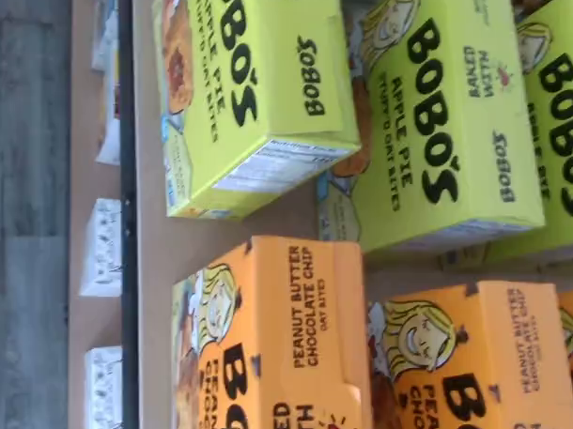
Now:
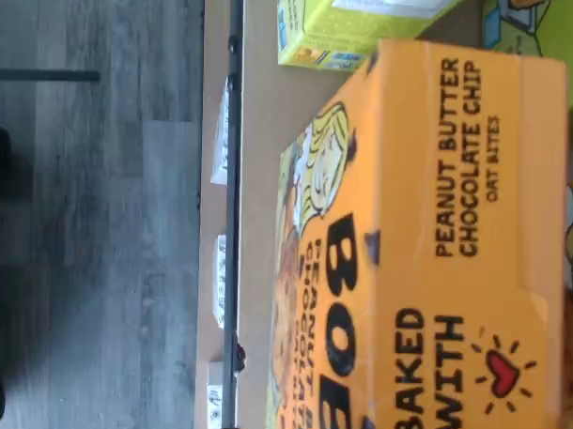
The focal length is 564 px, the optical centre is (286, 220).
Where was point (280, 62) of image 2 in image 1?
[169, 215]
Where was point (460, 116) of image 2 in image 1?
[302, 280]
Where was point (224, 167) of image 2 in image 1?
[98, 281]
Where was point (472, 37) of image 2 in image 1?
[309, 191]
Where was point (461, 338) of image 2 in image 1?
[312, 418]
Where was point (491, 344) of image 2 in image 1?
[330, 420]
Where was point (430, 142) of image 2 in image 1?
[286, 296]
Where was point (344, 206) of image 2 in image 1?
[235, 338]
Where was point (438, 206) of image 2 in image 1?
[293, 335]
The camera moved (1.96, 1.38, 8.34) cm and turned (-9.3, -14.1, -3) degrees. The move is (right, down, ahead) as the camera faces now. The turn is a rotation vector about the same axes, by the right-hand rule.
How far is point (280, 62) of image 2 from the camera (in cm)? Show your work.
Same point in image 1: (169, 215)
Lens distortion: small
Without the rotation = (169, 215) rotated by (9.3, 14.1, 3) degrees = (312, 121)
Parallax in y = 121 - 62 = 59 px
Pixels from centre = 121 - 220 = -99 px
Depth = (focal length · move down - pixels from centre · move ahead) / parallax = (564 · 1.38 - (-99) · 8.34) / 59 = (778.32 - (-825.66)) / 59 = 1603.98 / 59 = 27.2 cm
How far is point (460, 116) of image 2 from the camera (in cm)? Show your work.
Same point in image 1: (302, 280)
Lens distortion: small
Without the rotation = (302, 280) rotated by (9.3, 14.1, 3) degrees = (444, 193)
Parallax in y = 193 - 116 = 77 px
Pixels from centre = 193 - 220 = -27 px
Depth = (focal length · move down - pixels from centre · move ahead) / parallax = (564 · 1.38 - (-27) · 8.34) / 77 = (778.32 - (-225.18)) / 77 = 1003.5 / 77 = 13.0 cm
